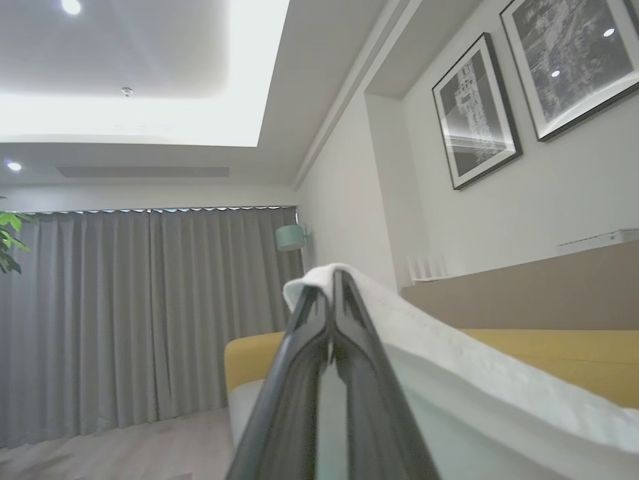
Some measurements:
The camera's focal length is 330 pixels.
Would you say pixel (x=337, y=177) lies more than 550 centimetres from where the camera is?
1: Yes
2: No
2
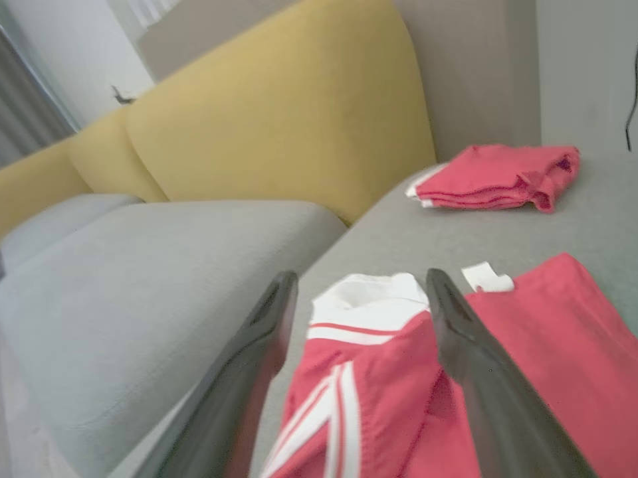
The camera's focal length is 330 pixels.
Would you say pixel (x=48, y=143) lies more than 400 centimetres from where the camera is?
1: No
2: Yes
1
